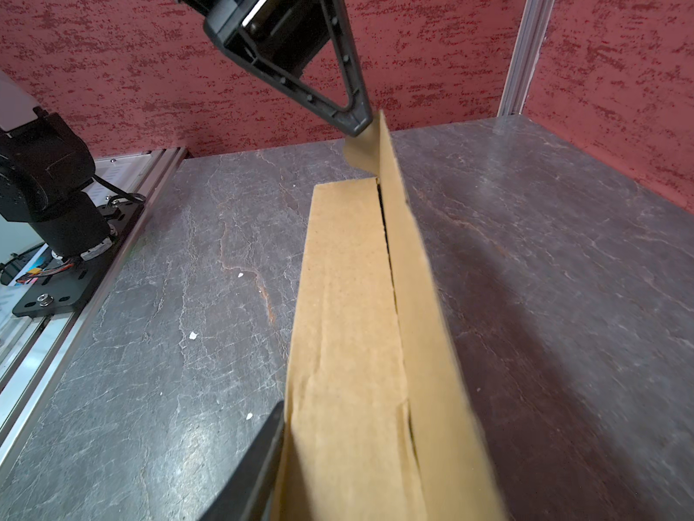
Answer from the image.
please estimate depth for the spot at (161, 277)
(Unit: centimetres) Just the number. 34.5
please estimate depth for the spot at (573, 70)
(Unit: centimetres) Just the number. 51.8
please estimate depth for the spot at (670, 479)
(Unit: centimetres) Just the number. 19.1
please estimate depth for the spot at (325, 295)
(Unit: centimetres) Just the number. 11.0
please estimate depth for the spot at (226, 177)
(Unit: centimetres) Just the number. 50.8
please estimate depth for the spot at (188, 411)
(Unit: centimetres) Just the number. 23.6
